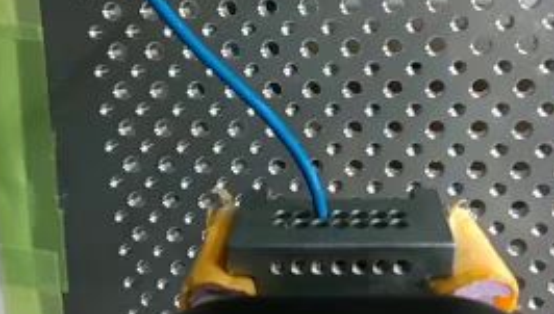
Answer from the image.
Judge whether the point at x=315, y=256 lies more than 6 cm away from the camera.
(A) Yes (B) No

A

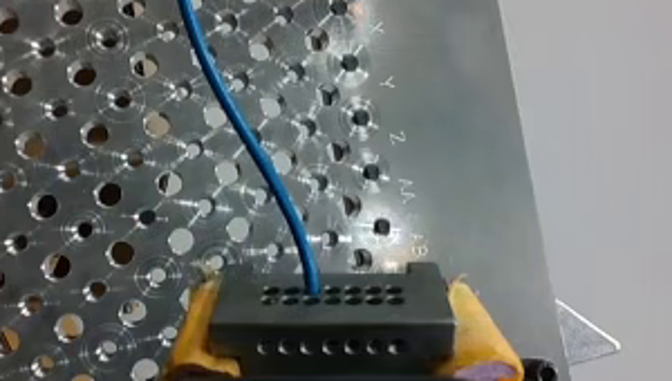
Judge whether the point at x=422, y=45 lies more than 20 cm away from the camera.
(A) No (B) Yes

B

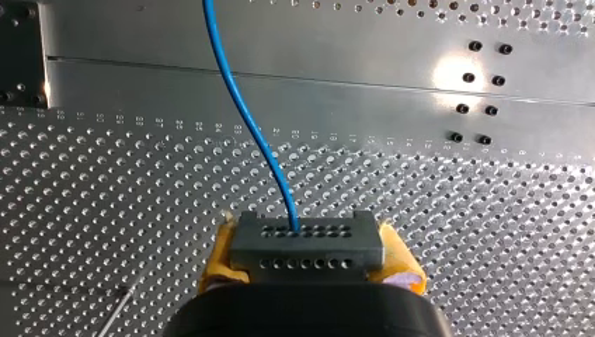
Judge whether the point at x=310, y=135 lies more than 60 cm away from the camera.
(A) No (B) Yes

A

